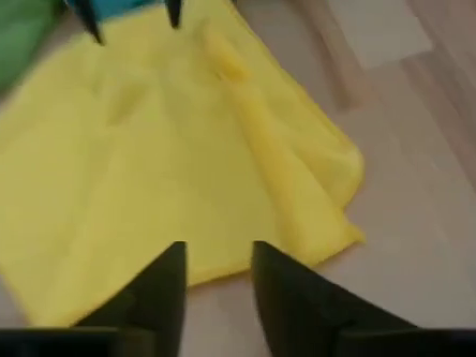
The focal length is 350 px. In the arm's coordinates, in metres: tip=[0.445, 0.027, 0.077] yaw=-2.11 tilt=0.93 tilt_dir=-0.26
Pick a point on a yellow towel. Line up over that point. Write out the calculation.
Yellow towel: at (76, 207)
Going straight down, the gripper lands at: (269, 306)
Gap right in the image ≈ -0.130 m
Gap up in the image ≈ 0.076 m
Image right, in the arm's axes = (cos(yaw), sin(yaw)) = (cos(-2.11), sin(-2.11)) = (-0.513, -0.858)
Image up, in the arm's axes = (-sin(yaw), cos(yaw)) = (0.858, -0.513)
Move = gap right × image right + gap up × image up = -0.130 × (-0.513, -0.858) + 0.076 × (0.858, -0.513) = (0.132, 0.073) m
New position = tip + move = (0.445, 0.027) + (0.132, 0.073) = (0.577, 0.100) m
Distance to move = √(0.132² + 0.073²) = 0.151 m
Lined up before moving (within 0.02 m)? 0.151 ≥ 0.02, so no
